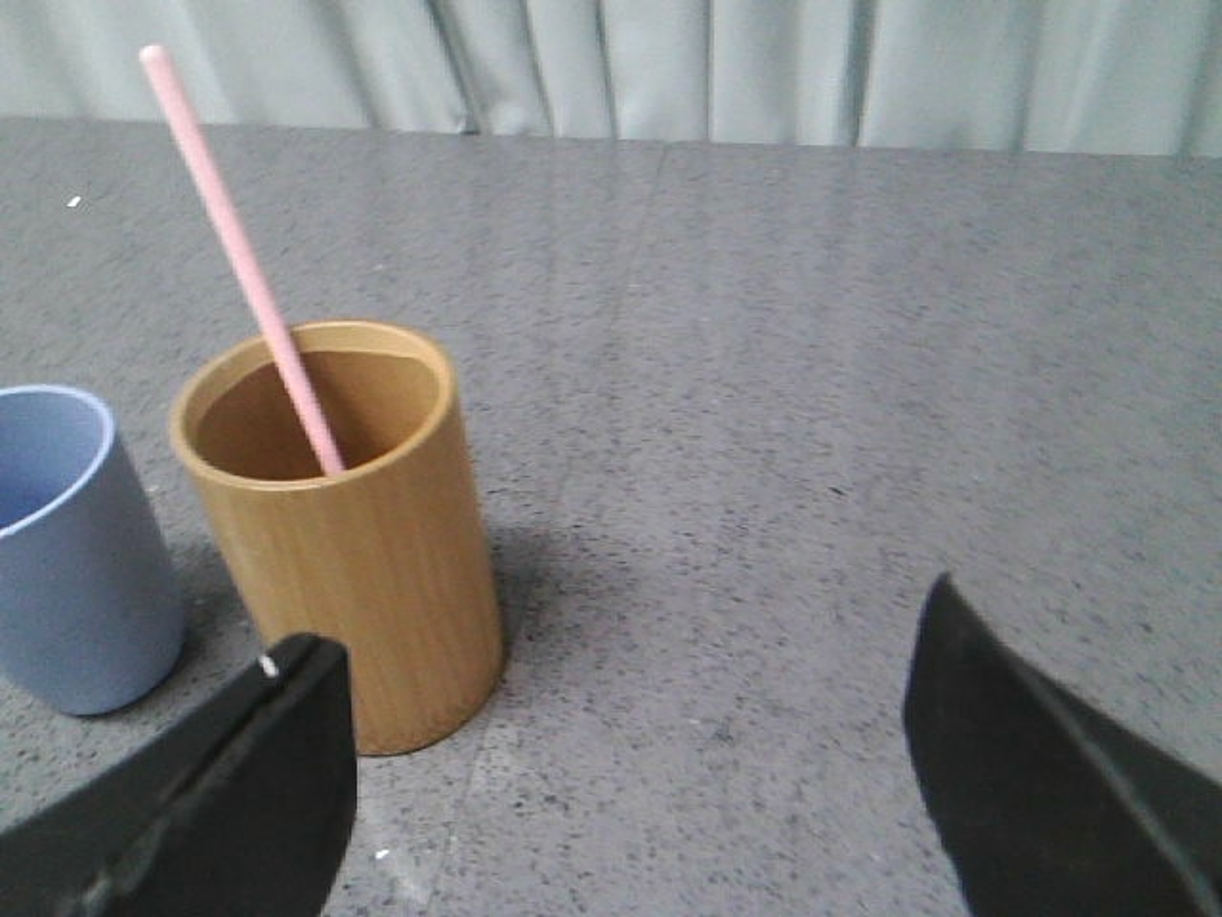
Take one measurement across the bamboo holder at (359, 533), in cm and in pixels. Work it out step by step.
Real size ≈ 7.6 cm
Opposite edges: (227, 564), (480, 513)
Apparent size = √((480 − 227)² + (564 − 513)²) = 258 px
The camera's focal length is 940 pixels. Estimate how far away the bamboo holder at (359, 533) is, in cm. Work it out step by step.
Depth = focal length × real size ÷ apparent size = 940 × 7.6 ÷ 258 = 27.7 cm
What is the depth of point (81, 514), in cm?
29.3
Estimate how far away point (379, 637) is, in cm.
29.2
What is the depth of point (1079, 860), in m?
0.08
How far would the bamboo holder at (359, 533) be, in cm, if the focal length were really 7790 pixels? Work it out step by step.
Depth = focal length × real size ÷ apparent size = 7790 × 7.6 ÷ 258 = 229.5 cm
